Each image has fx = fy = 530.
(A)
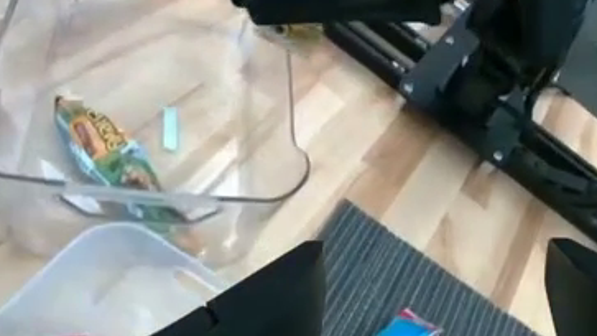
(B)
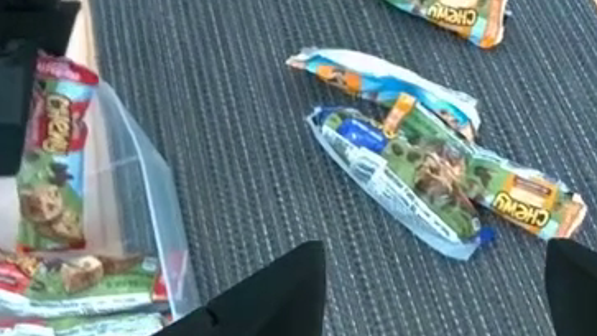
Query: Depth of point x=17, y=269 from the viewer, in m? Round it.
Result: 0.33
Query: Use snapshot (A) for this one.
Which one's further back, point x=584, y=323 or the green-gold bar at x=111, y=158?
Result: green-gold bar at x=111, y=158
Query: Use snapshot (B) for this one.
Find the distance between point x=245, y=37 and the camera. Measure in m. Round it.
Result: 0.41
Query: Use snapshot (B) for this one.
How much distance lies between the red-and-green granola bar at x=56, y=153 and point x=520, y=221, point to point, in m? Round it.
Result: 0.26
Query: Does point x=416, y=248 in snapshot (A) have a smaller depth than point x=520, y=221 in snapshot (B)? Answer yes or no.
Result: No
